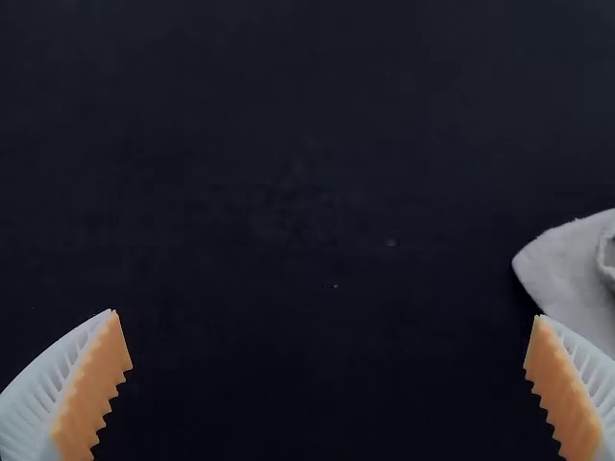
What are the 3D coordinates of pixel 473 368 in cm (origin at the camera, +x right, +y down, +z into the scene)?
(6.4, 5.8, 22.6)

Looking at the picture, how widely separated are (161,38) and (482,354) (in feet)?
0.83

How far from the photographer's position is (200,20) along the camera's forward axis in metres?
0.30

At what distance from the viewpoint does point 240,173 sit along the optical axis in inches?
9.87

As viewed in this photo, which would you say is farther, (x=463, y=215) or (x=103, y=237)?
(x=463, y=215)

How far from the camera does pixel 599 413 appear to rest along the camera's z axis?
8.8 centimetres

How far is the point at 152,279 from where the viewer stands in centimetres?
21.5

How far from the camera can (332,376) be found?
0.21 m

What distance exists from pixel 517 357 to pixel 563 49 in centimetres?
28.9

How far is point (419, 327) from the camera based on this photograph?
0.756ft

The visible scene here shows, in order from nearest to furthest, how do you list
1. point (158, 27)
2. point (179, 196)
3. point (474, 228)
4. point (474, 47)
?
point (179, 196), point (474, 228), point (158, 27), point (474, 47)

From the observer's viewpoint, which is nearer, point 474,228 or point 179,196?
point 179,196

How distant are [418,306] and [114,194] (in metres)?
0.15

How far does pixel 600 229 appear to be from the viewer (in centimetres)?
25.1

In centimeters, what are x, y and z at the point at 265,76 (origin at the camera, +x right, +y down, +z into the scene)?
(-3.7, -9.3, 28.7)

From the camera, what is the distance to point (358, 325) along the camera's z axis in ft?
0.74

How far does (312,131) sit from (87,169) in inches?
4.68

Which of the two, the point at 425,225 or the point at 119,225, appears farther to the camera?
the point at 425,225

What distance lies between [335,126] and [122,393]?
0.571ft

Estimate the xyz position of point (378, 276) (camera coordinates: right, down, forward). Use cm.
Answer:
(2.1, 1.6, 23.9)

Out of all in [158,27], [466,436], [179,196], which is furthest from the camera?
[158,27]

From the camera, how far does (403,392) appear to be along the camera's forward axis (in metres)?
0.21

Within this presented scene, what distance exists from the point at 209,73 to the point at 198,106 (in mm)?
27
